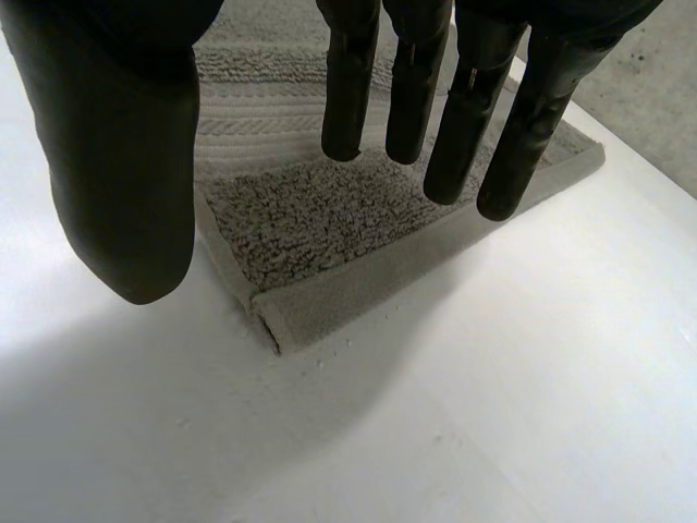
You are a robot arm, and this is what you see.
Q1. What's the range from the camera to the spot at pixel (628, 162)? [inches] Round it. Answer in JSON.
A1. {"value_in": 19}

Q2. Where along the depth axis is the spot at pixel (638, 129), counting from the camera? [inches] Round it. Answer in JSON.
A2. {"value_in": 21}

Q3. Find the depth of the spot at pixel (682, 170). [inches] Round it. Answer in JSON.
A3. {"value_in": 20}

